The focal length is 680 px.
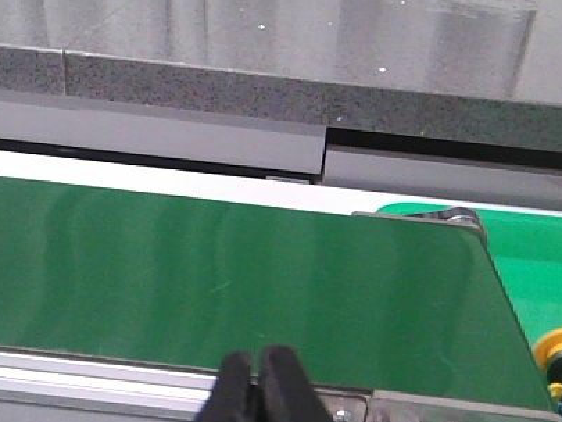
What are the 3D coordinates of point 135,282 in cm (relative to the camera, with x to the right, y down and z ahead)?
(-6.9, 3.4, 31.9)

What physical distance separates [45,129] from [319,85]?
0.241 meters

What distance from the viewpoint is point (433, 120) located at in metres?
0.558

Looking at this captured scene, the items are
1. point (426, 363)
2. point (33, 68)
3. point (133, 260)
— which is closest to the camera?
point (426, 363)

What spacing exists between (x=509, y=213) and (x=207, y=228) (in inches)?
9.91

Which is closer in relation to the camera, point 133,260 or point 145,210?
point 133,260

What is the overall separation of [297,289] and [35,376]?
125mm

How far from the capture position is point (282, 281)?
33.4 cm

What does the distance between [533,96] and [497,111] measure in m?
0.037

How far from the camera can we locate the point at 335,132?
1.930 feet

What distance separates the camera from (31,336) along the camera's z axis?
10.88 inches

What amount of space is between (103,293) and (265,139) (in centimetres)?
30.4

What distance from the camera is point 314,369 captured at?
0.911ft

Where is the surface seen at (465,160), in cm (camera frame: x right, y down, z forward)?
(15.7, -4.3, 59.1)

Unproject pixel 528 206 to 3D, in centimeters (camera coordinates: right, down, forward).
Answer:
(21.4, -0.4, 60.6)

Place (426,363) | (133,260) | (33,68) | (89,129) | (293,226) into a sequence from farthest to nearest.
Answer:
(89,129) > (33,68) > (293,226) > (133,260) > (426,363)

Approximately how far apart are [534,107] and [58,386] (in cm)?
42.9

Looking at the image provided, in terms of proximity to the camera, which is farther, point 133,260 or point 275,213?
point 275,213

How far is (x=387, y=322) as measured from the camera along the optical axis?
0.312m

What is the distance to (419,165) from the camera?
1.949 feet

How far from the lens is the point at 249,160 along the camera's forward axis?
598 mm

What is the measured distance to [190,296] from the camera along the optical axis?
31.5 cm

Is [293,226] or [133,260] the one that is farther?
[293,226]
